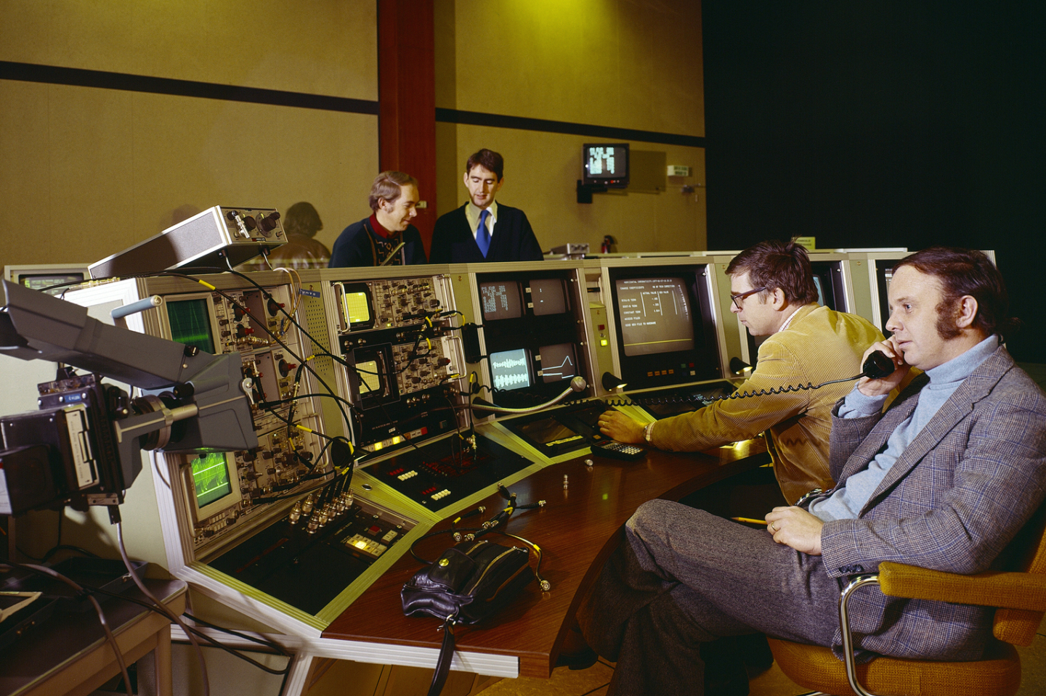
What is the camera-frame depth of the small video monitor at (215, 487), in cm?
123.9
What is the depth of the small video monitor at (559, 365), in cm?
237.1
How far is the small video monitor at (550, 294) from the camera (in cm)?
236.7
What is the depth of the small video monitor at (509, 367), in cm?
221.5
